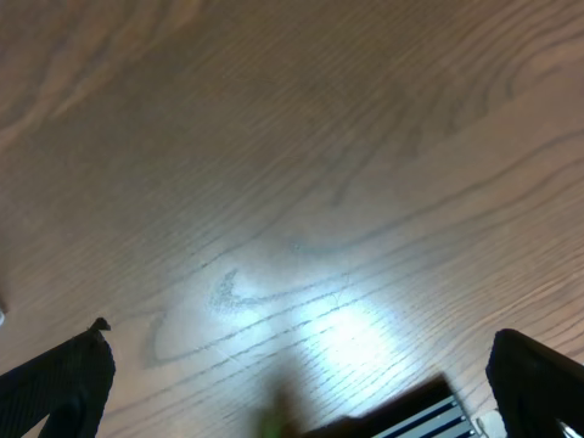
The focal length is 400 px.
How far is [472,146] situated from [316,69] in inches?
5.56

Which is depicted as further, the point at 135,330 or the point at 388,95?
the point at 135,330

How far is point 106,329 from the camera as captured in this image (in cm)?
35.9

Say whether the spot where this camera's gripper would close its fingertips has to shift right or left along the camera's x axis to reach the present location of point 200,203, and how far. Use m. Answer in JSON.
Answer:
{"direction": "left", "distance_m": 0.077}

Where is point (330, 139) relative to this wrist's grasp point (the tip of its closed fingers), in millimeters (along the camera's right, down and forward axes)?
(30, -98, 222)

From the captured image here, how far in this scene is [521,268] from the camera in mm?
351

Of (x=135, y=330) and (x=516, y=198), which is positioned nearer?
(x=516, y=198)

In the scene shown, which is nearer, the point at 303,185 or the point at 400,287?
the point at 303,185

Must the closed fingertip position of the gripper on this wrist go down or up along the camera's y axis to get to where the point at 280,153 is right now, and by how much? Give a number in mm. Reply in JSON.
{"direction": "up", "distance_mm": 87}

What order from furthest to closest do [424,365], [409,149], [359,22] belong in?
1. [424,365]
2. [409,149]
3. [359,22]

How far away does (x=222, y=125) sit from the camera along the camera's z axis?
312mm

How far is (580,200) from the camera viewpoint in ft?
1.096

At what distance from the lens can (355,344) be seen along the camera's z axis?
369 millimetres

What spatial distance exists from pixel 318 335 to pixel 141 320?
16.1cm

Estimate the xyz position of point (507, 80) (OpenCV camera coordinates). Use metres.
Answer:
(0.170, -0.109, 0.306)

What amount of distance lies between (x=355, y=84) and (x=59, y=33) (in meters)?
0.225

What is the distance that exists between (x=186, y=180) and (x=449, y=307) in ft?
0.849

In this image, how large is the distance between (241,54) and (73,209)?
18.8 centimetres

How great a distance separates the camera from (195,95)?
30.6 centimetres

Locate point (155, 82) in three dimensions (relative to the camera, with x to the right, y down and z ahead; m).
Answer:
(-0.105, -0.105, 0.302)

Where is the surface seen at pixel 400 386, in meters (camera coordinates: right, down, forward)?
(0.106, 0.163, 0.382)

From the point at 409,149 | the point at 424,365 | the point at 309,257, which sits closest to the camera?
the point at 409,149

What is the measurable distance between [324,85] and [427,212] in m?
0.136

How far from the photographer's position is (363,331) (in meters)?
0.365

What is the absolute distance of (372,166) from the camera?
0.323m

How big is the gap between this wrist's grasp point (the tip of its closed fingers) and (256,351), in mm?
289

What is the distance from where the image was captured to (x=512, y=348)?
0.084 metres
